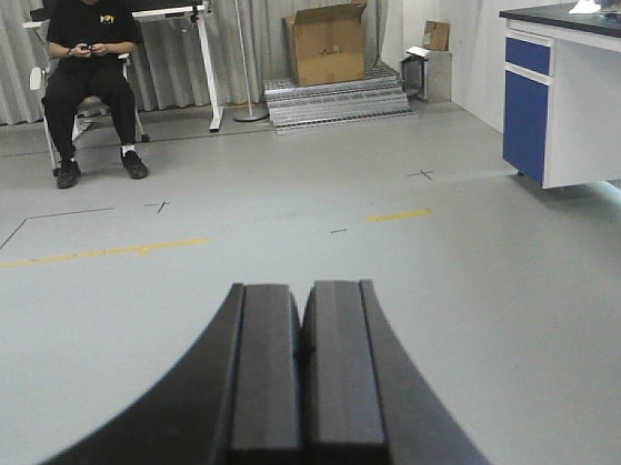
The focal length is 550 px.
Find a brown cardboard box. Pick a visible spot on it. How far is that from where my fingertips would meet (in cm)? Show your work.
Where the fingertips would meet: pixel (301, 316), depth ≈ 12.0 cm
Brown cardboard box: pixel (327, 36), depth ≈ 388.8 cm
Ahead = object depth − fingertip depth = 388.8 − 12.0 = 376.8 cm
Right of the fingertips ≈ 18.8 cm
Down from the fingertips ≈ -105.0 cm
Straight-line distance = √(ahead² + right² + down²) = √(376.8² + 18.8² + (-105.0)²) = 391.6 cm
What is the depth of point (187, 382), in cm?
7.5
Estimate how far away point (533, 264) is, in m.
1.878
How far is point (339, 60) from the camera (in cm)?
396.3
